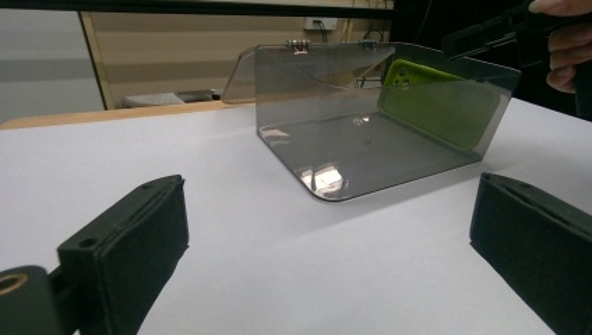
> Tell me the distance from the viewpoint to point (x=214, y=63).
approximately 1.387 m
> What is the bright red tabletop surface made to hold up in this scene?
The tabletop is white, not red; it holds a see-through container.
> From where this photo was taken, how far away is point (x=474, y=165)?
approximately 0.331 m
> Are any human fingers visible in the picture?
Yes, some fingers can be seen at the upper right.
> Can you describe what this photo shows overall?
A see-through, smoky-tinted container with a hinged lid sits open on a white tabletop, with a green object at one end of it. Dark gripper jaws frame the left and right sides of the view. At the upper right, fingers are visible next to another dark device.
